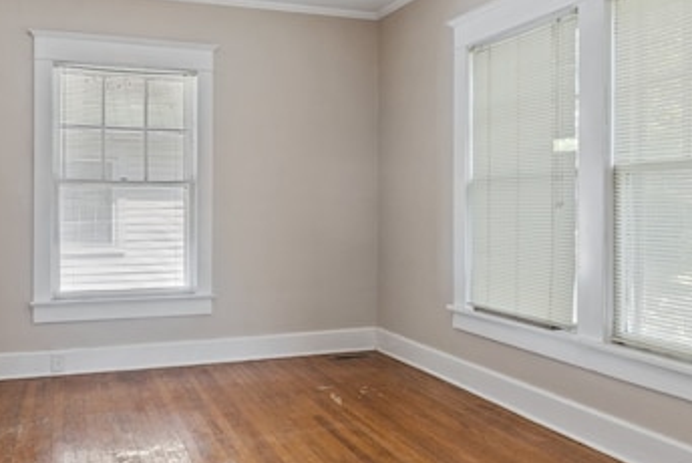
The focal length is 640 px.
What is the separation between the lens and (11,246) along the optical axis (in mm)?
4237

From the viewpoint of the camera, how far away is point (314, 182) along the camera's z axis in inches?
209

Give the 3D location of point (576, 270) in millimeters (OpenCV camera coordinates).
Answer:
(1205, 211, 3694)

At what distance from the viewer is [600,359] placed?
11.5 feet

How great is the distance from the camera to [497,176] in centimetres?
429

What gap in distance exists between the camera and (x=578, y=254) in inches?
144

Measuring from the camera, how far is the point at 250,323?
5069 mm

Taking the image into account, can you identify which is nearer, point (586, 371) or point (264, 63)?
point (586, 371)

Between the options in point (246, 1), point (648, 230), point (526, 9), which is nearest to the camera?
point (648, 230)

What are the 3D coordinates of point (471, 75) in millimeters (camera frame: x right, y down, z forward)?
(806, -1040, 4473)

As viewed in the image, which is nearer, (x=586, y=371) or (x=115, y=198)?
(x=586, y=371)

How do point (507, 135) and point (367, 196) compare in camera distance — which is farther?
point (367, 196)

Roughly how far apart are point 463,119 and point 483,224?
73 centimetres

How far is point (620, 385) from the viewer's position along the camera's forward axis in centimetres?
343

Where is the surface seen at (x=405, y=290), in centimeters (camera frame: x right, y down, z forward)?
(44, 47, 521)

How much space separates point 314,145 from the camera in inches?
209

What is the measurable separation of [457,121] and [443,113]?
0.20 metres

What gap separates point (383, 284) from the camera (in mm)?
5509

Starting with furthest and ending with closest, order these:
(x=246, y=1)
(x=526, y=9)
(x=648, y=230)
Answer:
1. (x=246, y=1)
2. (x=526, y=9)
3. (x=648, y=230)

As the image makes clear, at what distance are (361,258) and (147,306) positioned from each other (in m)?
1.83

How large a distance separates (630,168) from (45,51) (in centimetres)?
372

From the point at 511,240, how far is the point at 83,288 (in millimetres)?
2961

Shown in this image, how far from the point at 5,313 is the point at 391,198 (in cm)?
311
